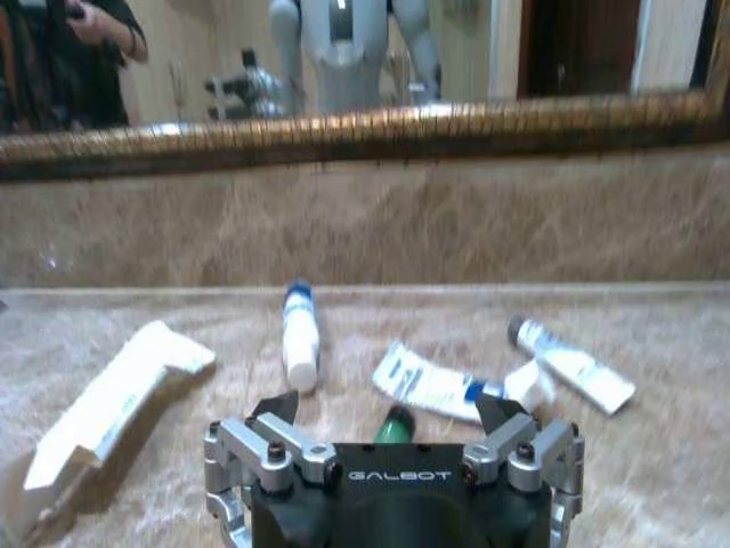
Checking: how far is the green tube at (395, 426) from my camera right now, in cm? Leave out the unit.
27.2
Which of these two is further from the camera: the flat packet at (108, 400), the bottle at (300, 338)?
bottle
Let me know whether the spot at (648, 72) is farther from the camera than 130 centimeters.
no
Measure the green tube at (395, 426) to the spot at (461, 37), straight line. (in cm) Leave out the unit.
270.0
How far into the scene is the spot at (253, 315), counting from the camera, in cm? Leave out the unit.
48.0
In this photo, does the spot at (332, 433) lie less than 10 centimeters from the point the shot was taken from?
no
